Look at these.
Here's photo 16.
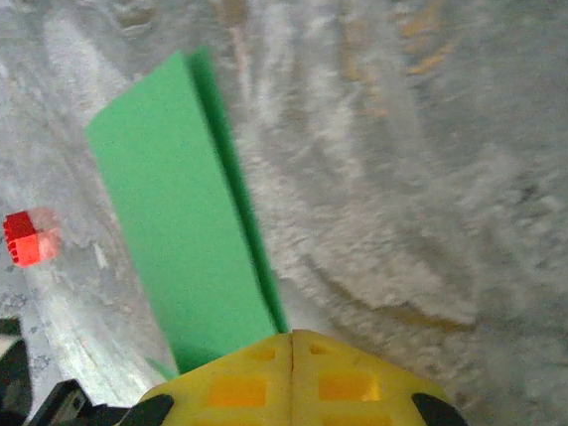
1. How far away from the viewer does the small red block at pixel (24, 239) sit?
40.3 centimetres
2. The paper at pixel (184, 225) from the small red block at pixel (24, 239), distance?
35.3 centimetres
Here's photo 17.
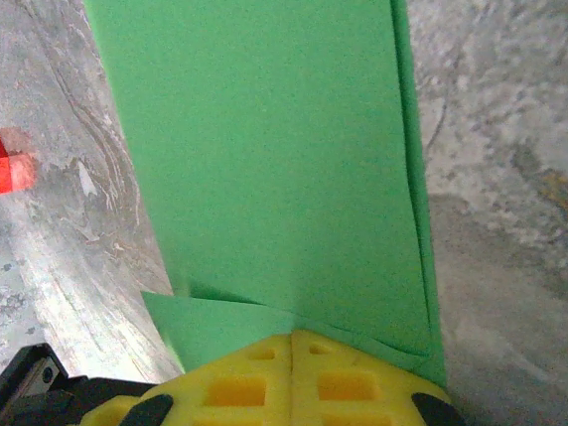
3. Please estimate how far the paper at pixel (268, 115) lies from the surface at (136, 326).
16.3 centimetres
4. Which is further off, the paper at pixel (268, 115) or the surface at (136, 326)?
the surface at (136, 326)
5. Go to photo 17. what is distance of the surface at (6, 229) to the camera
56.2 centimetres
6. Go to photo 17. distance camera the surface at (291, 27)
6.5 centimetres
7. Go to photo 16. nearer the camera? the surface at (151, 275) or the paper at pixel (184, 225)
the paper at pixel (184, 225)
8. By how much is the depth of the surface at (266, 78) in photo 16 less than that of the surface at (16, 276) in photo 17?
54.5 centimetres
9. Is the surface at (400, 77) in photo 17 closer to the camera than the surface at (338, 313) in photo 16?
yes
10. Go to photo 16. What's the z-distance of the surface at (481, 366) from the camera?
6.8 centimetres
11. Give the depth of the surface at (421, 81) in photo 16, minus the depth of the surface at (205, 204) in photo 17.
-4.5 centimetres
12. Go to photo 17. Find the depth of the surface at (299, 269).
8.5 centimetres
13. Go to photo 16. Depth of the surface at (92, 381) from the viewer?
42.6 centimetres
